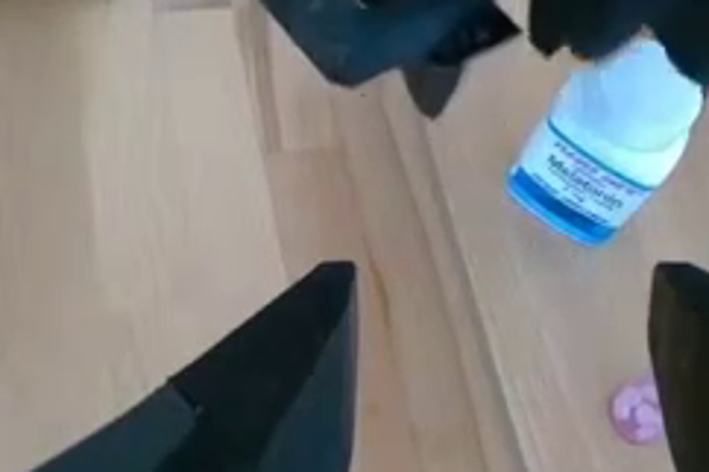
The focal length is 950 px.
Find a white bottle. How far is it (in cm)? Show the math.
Location: (604, 148)
Edge pixels: (557, 100), (663, 179)
Size in pixels = √((663 - 557)² + (179 - 100)²) = 132 px
Real size ≈ 4.8 cm
Depth = focal length · real size / size in pixels = 950 · 4.8 / 132 = 34.5 cm
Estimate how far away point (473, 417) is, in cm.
49.1
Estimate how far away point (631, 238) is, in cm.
39.3
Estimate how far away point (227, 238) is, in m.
0.513
